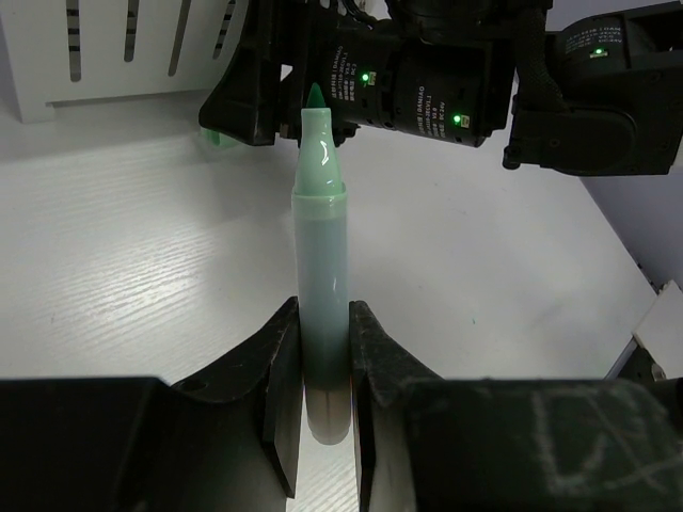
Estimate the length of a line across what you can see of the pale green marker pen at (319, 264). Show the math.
True size ≈ 1.3 cm
Opposite edges: (297, 265), (347, 263)
Size in the image = √((347 - 297)² + (265 - 263)²) = 50 px
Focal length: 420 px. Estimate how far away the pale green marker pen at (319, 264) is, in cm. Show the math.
Distance = focal length × true size / size in the image = 420 × 1.3 / 50 = 10.9 cm
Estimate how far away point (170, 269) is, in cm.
27.9
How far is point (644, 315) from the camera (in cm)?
56.2
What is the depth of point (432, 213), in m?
0.430
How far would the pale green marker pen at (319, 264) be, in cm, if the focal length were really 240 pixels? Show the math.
Distance = focal length × true size / size in the image = 240 × 1.3 / 50 = 6.2 cm
